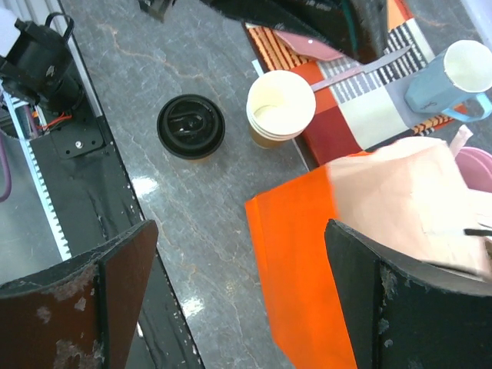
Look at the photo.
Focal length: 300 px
the black lid span across (cm) ... 8.7
nearer of the knife and the black lid ... black lid
